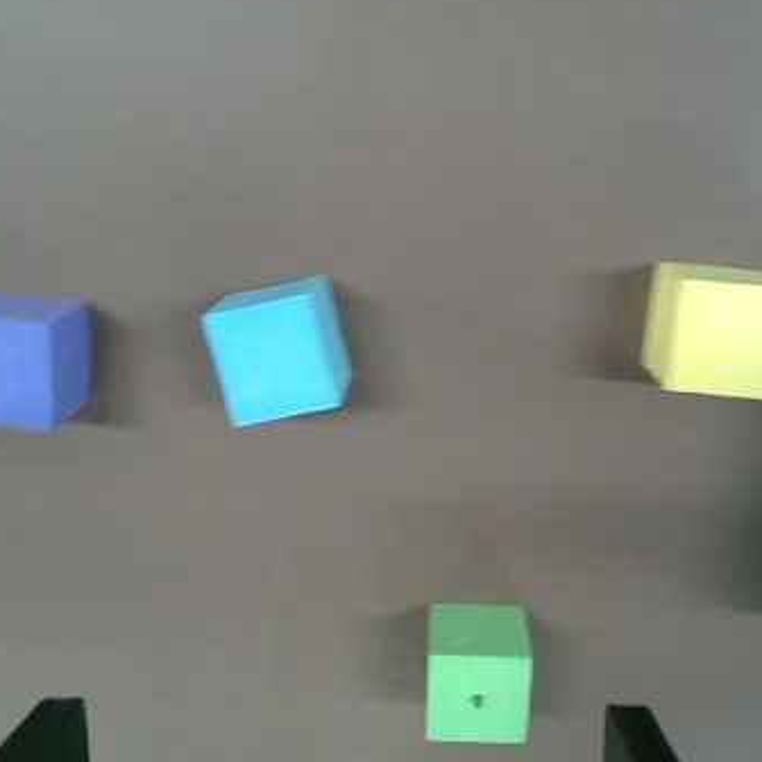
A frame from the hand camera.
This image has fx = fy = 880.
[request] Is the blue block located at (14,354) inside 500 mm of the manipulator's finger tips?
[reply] Yes
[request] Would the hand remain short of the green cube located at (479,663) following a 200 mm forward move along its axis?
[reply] Yes
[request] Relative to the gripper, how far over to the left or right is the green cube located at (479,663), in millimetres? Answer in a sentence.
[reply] The lateral move that lines the hand up with the green cube located at (479,663) is 54 mm right.
